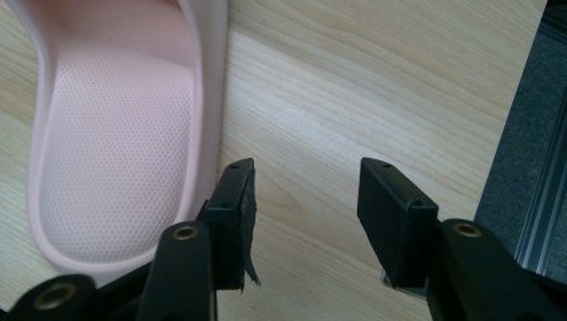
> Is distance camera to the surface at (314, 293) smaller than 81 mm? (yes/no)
No
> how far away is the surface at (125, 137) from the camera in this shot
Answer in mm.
143 mm
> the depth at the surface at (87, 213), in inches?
5.2 in
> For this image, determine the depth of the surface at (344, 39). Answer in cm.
20.6 cm
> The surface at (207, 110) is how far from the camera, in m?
0.158 m
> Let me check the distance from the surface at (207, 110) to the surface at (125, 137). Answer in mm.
43 mm
